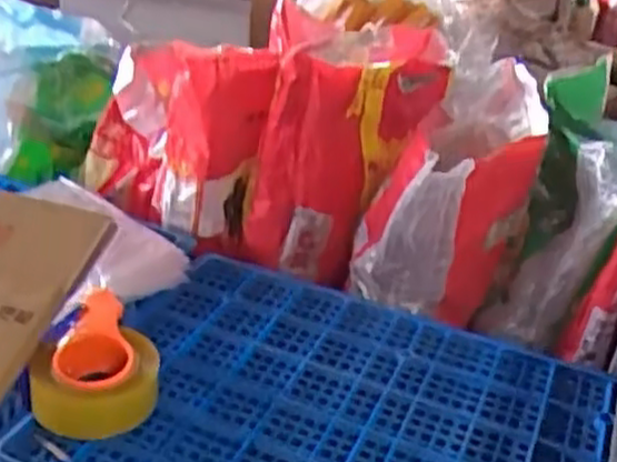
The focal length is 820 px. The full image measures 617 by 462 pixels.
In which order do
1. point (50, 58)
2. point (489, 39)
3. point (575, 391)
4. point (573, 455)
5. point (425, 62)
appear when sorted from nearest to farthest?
point (573, 455) → point (575, 391) → point (425, 62) → point (50, 58) → point (489, 39)

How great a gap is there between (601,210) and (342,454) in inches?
16.32

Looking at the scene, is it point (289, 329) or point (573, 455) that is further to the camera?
point (289, 329)

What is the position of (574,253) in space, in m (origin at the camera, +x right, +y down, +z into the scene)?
(0.325, 0.028, 0.991)

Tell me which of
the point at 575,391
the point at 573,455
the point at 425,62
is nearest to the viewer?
the point at 573,455

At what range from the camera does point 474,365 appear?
1.001m

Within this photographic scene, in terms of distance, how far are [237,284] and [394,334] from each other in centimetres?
22.3

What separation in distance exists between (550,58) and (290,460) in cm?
156.2

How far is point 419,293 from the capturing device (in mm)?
1126

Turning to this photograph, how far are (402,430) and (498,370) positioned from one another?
173mm

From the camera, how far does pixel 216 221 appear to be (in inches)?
50.16

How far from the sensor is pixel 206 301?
3.551 feet

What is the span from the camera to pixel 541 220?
113.2 cm

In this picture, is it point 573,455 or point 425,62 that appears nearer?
point 573,455

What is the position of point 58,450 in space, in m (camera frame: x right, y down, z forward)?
(-0.249, 0.219, 0.830)

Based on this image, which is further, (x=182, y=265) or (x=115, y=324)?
(x=182, y=265)

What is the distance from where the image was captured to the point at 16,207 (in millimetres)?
867

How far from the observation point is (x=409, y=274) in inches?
43.42

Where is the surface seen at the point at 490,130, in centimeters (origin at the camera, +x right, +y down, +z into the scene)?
(27.6, -15.3, 123.1)

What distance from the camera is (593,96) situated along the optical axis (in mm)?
1178

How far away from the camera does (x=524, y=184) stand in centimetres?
103.1

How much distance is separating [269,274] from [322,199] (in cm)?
16.1

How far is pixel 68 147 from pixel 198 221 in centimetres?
37.1
